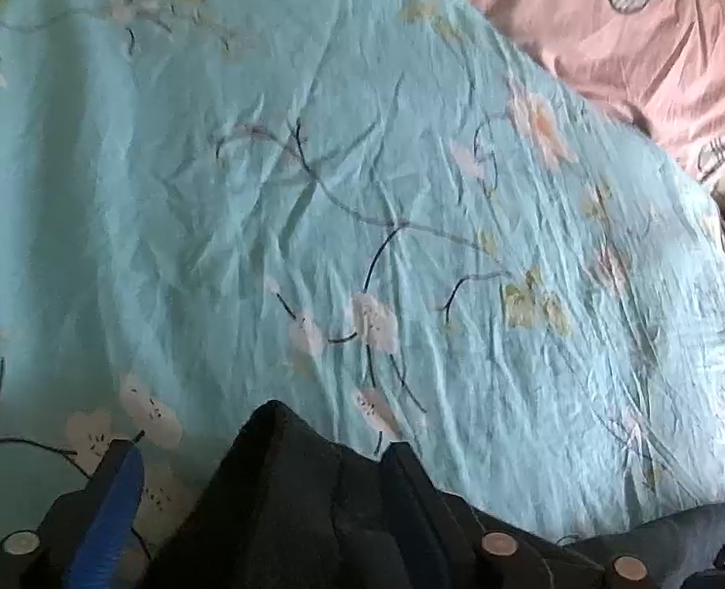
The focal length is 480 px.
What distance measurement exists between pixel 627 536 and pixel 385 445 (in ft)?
0.608

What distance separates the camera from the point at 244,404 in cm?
16.8

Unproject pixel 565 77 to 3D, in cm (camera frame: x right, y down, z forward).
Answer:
(27.4, -27.7, 53.5)

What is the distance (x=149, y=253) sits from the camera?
171 millimetres

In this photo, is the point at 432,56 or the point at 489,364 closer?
the point at 489,364

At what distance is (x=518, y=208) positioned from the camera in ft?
1.122

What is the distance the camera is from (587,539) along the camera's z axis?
0.226 m

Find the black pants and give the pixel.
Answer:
[278,540]

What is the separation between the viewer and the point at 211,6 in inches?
10.08

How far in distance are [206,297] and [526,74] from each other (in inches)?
16.98

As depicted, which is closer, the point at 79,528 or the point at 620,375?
the point at 79,528

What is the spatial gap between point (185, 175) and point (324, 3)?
0.208 metres

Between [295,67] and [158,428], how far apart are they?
0.223 metres

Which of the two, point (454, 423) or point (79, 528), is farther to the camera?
point (454, 423)

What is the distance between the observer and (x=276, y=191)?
21.9cm

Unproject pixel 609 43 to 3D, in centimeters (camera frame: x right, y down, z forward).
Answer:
(34.0, -32.4, 50.3)

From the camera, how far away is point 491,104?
0.392 meters

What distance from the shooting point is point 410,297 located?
238 millimetres
